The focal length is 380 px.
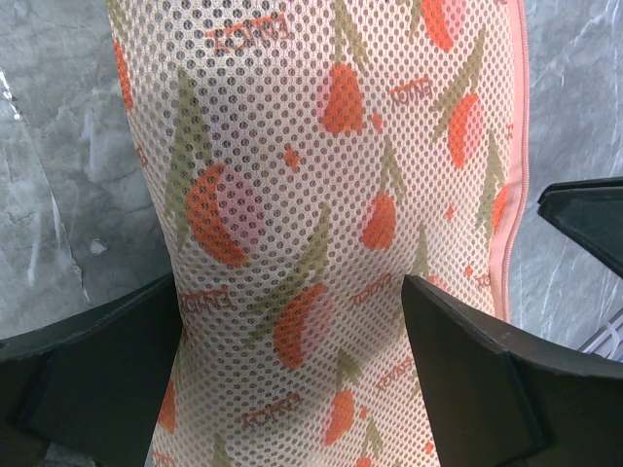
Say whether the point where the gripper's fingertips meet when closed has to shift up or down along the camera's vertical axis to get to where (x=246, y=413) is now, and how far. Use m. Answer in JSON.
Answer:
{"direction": "down", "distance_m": 0.041}

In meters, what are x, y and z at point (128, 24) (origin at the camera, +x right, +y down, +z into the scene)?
(-0.047, -0.055, 0.097)

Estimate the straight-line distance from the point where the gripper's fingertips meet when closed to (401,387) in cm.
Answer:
7.3

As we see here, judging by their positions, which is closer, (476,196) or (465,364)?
(465,364)

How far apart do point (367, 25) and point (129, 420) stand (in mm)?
137

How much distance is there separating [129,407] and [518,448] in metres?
0.093

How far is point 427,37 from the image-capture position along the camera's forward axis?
0.453 feet

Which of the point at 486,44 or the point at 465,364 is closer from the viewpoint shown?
the point at 465,364

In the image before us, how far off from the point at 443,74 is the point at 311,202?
77 millimetres

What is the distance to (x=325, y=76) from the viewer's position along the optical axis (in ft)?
0.374

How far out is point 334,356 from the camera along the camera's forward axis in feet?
0.463

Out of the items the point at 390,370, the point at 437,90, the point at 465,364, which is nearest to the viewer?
the point at 465,364

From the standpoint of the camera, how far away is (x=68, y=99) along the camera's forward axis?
0.121 metres

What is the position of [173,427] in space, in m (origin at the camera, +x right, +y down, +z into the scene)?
(-0.047, 0.066, 0.131)

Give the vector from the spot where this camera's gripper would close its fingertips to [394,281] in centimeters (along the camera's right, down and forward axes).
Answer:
(3.9, 0.0, 0.0)

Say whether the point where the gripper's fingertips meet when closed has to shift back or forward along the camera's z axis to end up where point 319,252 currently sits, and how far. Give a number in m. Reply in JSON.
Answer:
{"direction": "back", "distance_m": 0.026}

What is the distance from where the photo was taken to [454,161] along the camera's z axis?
15.6 centimetres

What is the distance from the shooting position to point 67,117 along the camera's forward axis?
12.1 centimetres

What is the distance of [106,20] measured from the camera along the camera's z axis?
12.2 cm

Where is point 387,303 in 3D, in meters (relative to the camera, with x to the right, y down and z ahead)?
(0.031, 0.027, 0.151)

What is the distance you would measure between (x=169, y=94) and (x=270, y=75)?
0.089 feet

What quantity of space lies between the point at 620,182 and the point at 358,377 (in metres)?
0.157

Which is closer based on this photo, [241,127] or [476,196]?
[241,127]

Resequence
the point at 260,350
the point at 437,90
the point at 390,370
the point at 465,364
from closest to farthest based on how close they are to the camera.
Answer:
the point at 465,364 < the point at 260,350 < the point at 437,90 < the point at 390,370

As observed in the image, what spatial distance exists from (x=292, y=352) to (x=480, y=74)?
0.438ft

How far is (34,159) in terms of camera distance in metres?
0.119

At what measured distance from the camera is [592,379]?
1.96 inches
